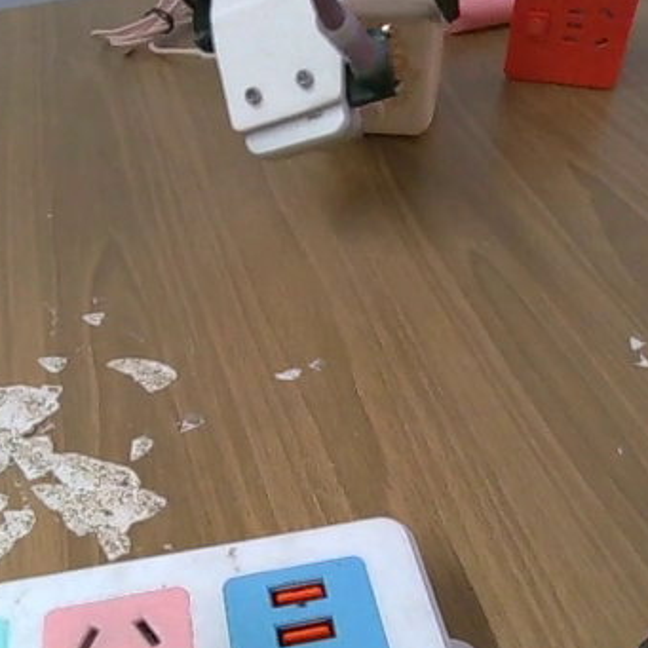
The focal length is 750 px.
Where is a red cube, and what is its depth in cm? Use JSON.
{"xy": [572, 23], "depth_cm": 37.5}
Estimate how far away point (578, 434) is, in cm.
23.7
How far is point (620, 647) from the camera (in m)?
0.190
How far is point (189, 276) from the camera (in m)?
0.305
